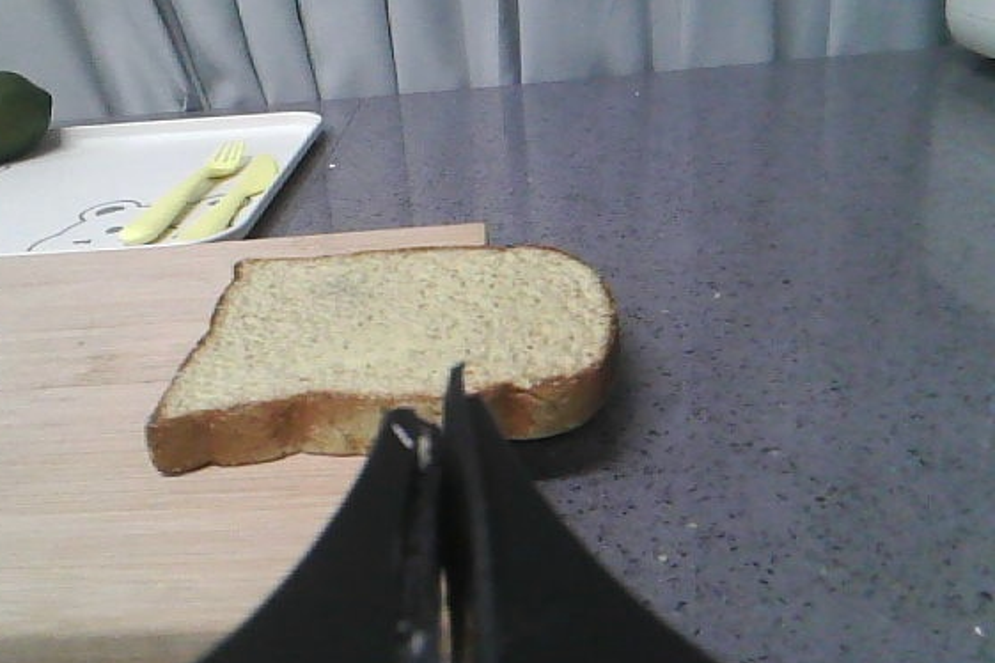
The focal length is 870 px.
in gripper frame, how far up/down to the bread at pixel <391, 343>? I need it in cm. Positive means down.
6.0
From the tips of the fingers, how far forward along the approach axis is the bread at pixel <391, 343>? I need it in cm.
15.2
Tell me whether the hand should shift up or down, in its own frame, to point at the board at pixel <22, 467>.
down
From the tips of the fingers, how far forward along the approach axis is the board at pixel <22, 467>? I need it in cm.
12.8
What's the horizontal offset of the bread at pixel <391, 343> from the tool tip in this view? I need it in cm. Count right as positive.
-1.4
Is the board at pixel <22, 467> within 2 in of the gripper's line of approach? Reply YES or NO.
NO
